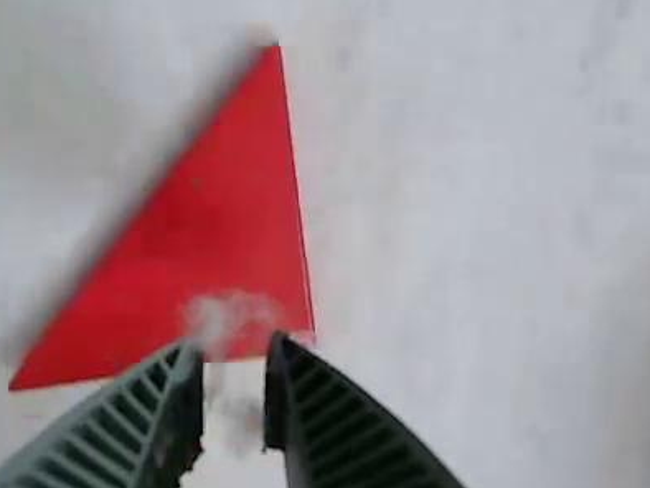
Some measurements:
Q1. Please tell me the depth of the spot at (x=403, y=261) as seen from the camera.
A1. approximately 16.5 cm

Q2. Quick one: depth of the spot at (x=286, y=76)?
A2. approximately 15.1 cm

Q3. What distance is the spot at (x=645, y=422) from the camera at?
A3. approximately 18.1 cm

